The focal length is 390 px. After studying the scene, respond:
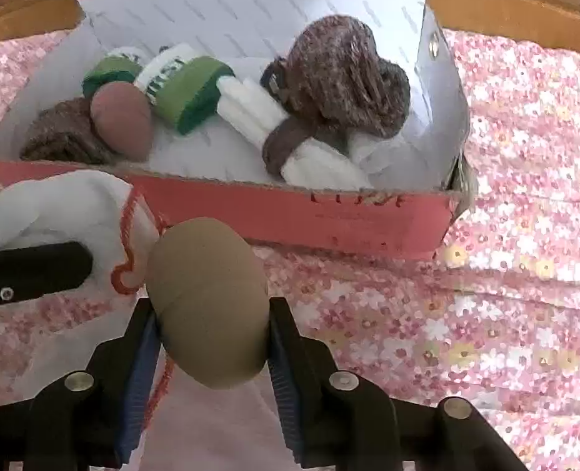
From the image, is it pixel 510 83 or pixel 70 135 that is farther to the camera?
pixel 510 83

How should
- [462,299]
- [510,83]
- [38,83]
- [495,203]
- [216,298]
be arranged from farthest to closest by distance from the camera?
[510,83] > [38,83] > [495,203] > [462,299] > [216,298]

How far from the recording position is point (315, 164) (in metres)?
0.189

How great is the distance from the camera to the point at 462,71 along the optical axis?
0.256 meters

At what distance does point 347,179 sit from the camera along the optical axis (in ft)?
0.606

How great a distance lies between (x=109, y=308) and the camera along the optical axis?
17.9 cm

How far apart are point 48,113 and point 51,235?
12.9 centimetres

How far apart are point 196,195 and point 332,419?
116 mm

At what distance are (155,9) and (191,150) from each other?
0.436ft

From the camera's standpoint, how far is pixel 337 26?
0.496 feet

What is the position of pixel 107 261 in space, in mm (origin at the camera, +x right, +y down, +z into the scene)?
(-60, 9, 118)

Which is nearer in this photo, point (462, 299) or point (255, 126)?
point (462, 299)

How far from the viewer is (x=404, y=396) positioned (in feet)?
0.494

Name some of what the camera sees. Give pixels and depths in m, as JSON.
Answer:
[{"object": "pink cardboard box", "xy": [370, 222], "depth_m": 0.160}]

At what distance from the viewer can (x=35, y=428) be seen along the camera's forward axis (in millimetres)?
55

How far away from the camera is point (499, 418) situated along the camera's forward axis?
0.138 metres

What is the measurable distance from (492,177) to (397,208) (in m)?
0.100

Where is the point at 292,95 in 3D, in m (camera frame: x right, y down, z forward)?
(0.003, -0.072, 0.191)
